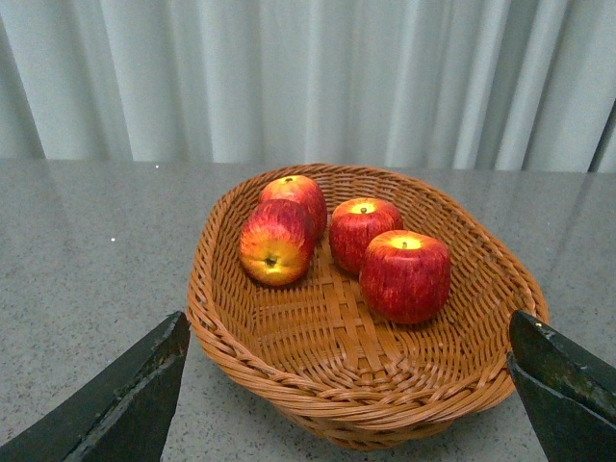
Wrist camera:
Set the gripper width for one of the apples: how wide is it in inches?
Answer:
2.6 inches.
